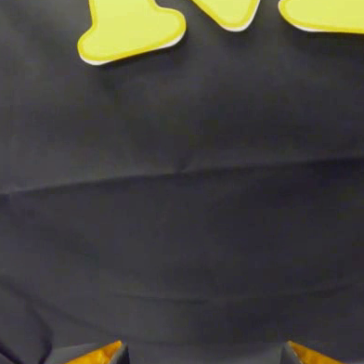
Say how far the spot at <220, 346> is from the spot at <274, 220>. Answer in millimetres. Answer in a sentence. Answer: Measured in 3D, the distance from the spot at <220, 346> to the spot at <274, 220> is 466 millimetres.
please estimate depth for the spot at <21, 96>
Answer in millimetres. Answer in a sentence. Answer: The depth of the spot at <21, 96> is 349 millimetres.
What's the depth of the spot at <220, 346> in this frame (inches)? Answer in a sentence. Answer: The depth of the spot at <220, 346> is 25 inches.
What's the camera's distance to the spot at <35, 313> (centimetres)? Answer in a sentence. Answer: The spot at <35, 313> is at a depth of 71 centimetres.
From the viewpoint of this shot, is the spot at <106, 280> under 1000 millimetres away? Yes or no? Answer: yes
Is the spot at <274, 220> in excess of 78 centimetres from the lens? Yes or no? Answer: no
